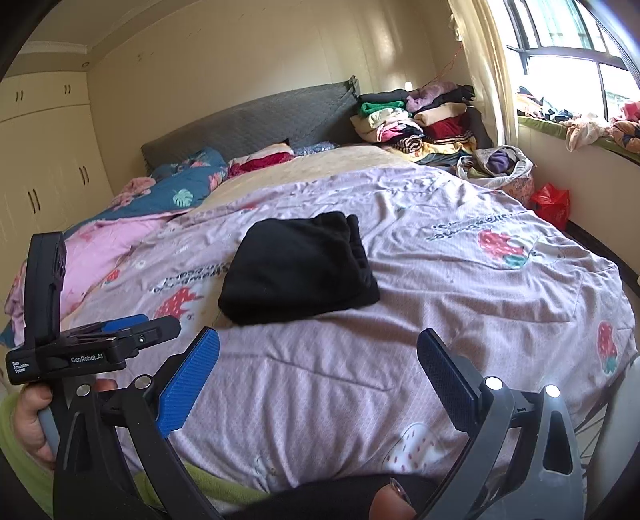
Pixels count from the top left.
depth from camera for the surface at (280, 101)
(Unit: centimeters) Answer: Its depth is about 181.4 cm.
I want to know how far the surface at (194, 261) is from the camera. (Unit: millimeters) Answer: 515 mm, roughly.
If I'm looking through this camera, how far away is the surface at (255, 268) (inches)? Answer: Close to 12.3 in.
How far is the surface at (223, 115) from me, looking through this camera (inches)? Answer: Estimated at 72.1 in.
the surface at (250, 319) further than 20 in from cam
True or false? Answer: false
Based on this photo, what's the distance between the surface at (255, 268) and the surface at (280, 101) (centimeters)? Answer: They're about 208.4 cm apart.
